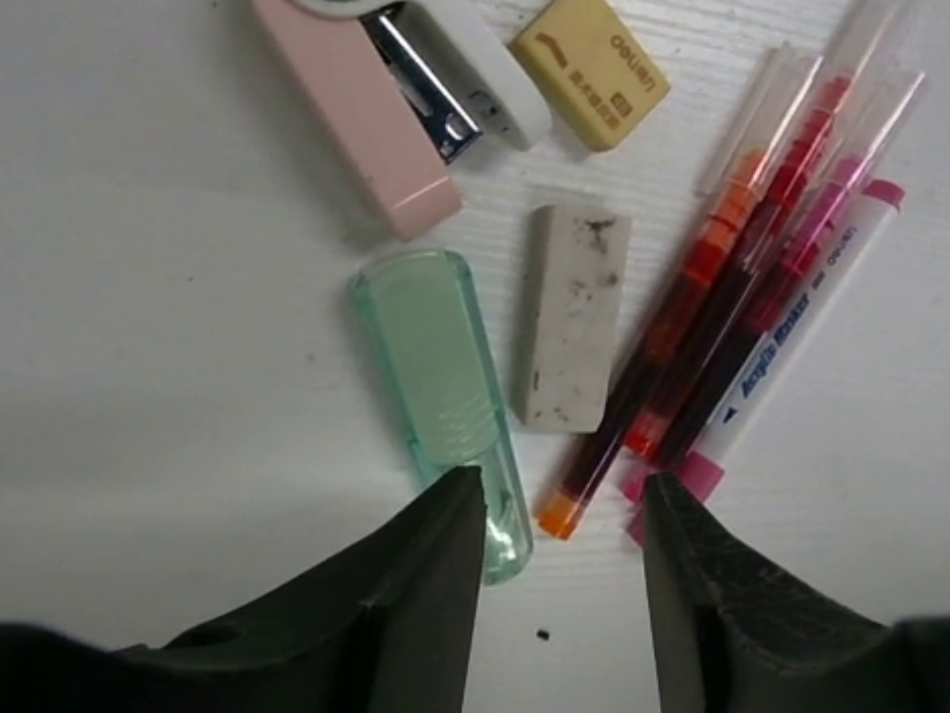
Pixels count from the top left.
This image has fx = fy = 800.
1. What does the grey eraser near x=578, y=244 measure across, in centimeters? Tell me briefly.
Measured across, the grey eraser near x=578, y=244 comes to 2.0 centimeters.
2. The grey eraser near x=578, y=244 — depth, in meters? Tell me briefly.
Seen from the camera, the grey eraser near x=578, y=244 lies at a depth of 0.187 meters.
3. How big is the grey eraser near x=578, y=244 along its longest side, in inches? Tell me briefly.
Along its longest axis, the grey eraser near x=578, y=244 measures 2.1 inches.
